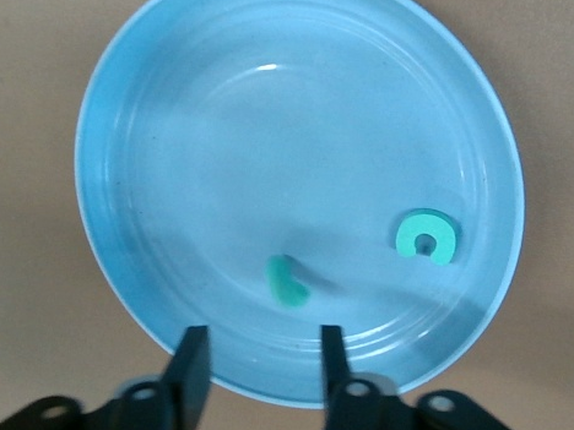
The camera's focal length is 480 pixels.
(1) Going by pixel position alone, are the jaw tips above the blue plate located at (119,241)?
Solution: No.
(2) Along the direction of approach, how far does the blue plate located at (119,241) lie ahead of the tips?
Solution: Around 0.076 m.
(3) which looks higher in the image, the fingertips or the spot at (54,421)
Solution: The fingertips.
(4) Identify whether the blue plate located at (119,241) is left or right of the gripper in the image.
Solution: Left.
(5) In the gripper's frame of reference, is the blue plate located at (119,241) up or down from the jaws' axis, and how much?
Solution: Up by 0.021 m.
